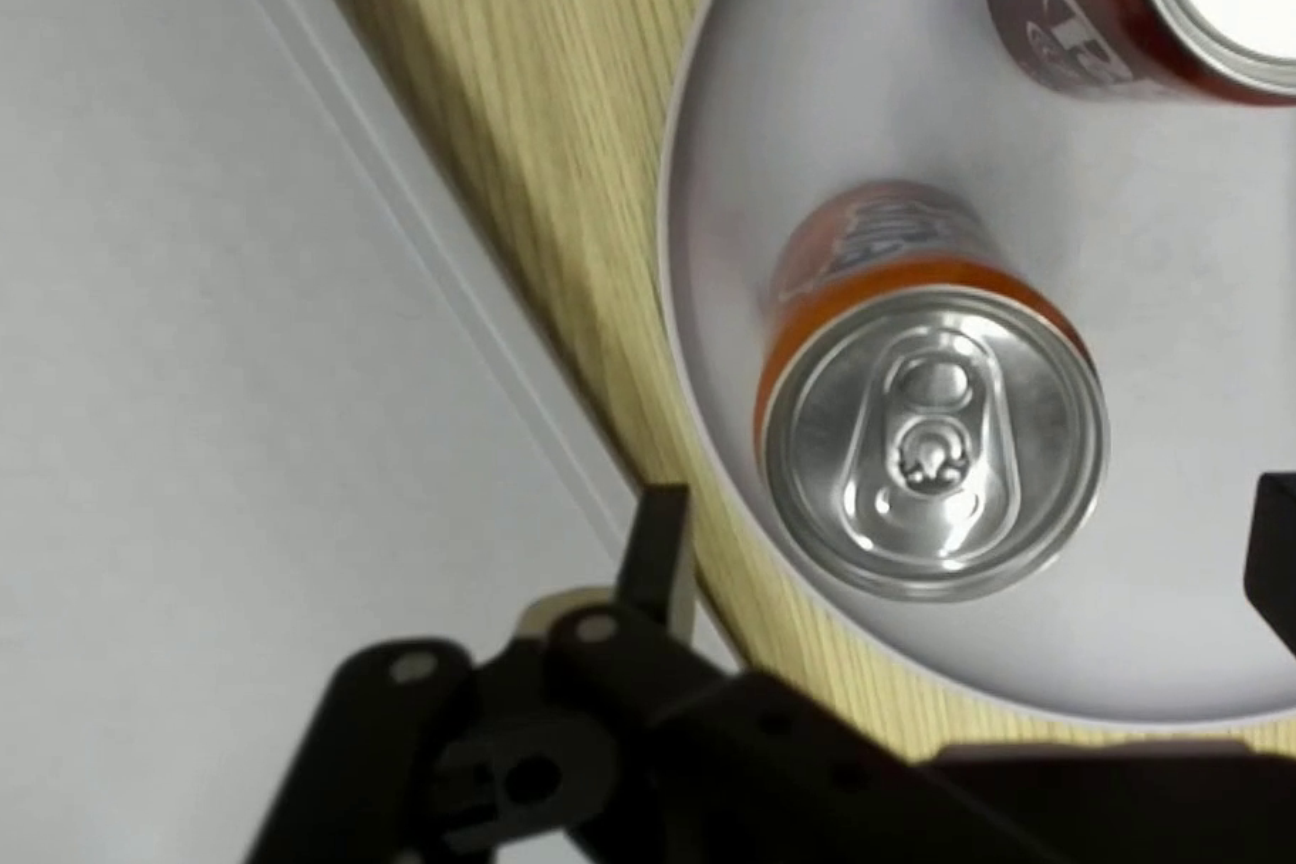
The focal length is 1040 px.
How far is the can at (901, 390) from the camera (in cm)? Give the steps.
Physical span ≈ 5.2 cm
Edges: (758, 390), (1100, 390)
Span in the image = 1100 - 758 = 342 px
Distance from the camera = focal length * physical span / span in the image = 1040 * 5.2 / 342 = 15.8 cm
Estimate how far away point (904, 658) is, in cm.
27.7
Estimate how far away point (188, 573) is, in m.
0.283
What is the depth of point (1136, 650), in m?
0.287
